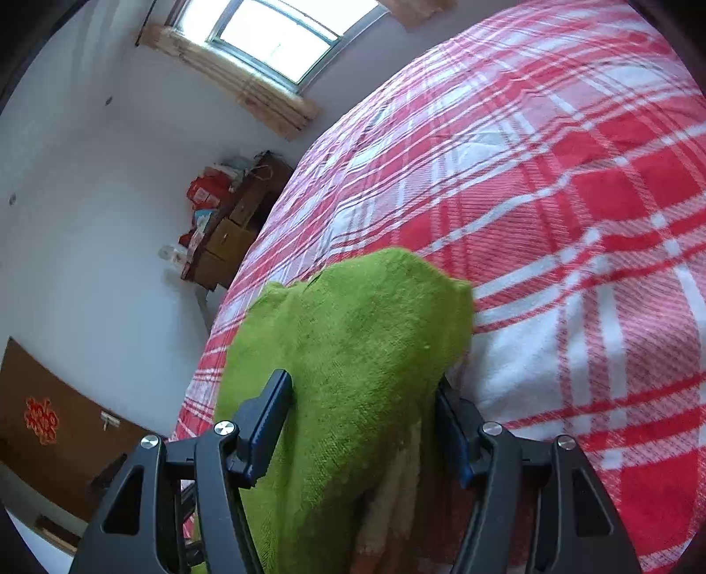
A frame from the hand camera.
**Please report the distance between the lens and the wooden dresser at pixel (230,238). Give it in inches.**
61.7in

**i need the depth for the surface at (448,285)
Give it in inches.**
3.9in

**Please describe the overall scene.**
A black two-fingered gripper is positioned around a green cloth on a red and white plaid fabric. The view is tilted and shows a room with pale walls, a bright window with a patterned curtain, and a brown door bearing a red decoration. A wooden piece of furniture with assorted items on top stands in the background.

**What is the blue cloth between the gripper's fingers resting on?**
The cloth is green, not blue; it is on a plaid fabric.

**I'm trying to figure out if the surface at (450,207) or the surface at (545,329) is closer to the camera. Which?**
the surface at (545,329)

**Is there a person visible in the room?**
No, no person is visible in the room.

